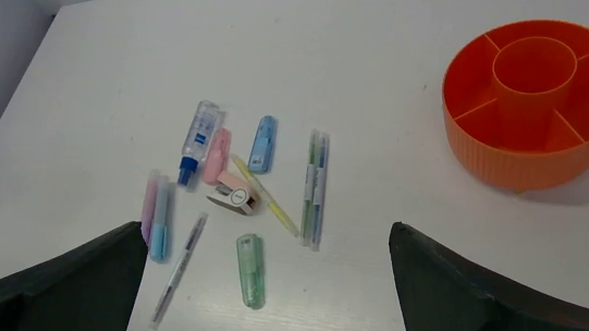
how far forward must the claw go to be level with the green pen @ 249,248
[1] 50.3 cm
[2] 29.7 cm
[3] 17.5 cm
3
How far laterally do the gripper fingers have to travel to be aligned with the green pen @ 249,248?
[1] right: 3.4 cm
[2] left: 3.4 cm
2
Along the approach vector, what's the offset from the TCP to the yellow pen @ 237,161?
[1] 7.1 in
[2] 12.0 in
2
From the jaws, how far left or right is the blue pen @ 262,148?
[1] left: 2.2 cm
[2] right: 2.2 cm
1
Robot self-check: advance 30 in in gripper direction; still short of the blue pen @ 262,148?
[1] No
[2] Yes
1
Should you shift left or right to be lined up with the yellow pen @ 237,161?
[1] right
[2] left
2
